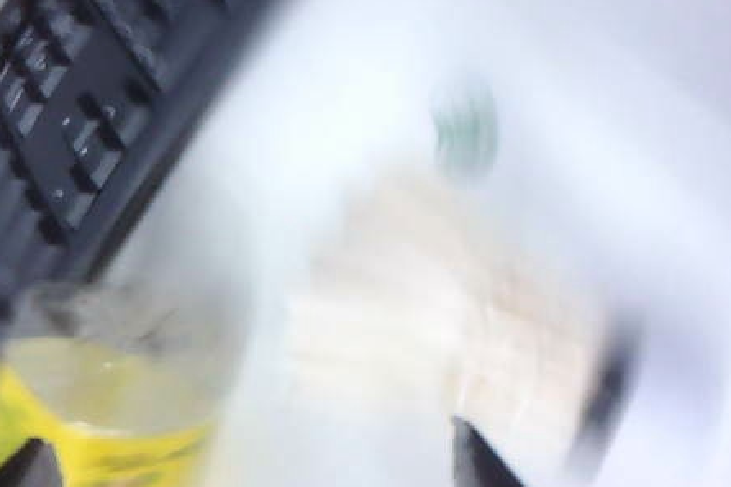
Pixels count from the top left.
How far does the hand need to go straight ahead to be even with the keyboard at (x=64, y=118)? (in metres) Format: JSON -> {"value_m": 0.182}
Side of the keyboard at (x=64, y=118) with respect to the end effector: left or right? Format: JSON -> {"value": "left"}
